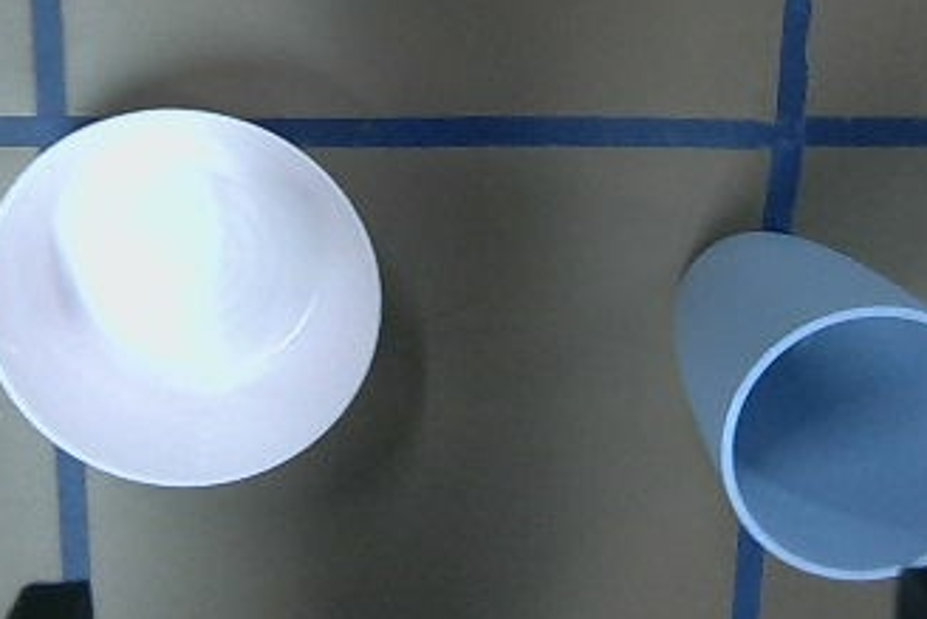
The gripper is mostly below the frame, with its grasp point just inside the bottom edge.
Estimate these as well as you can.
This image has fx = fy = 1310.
- TCP lateral offset to the cup at <857, 422>: 142 mm to the right
- camera depth of the cup at <857, 422>: 426 mm
